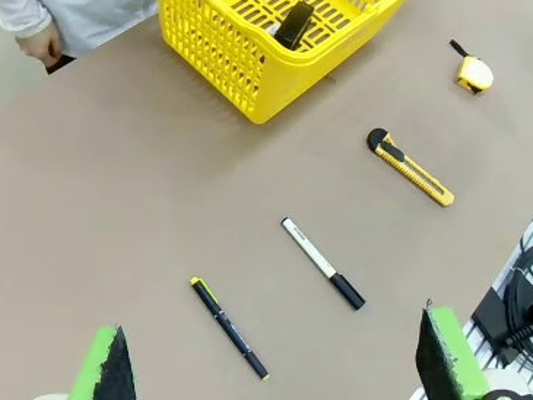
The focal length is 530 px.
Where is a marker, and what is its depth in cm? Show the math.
Location: (335, 278)
Endpoints: (283, 219), (361, 306)
Apparent span = √((361 − 283)² + (306 − 219)²) = 117 px
Physical span ≈ 13.7 cm
Distance from the camera = focal length × physical span / apparent span = 530 × 13.7 / 117 = 62.1 cm
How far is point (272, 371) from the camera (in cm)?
54.0
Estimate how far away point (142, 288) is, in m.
0.56
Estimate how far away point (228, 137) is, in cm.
66.1
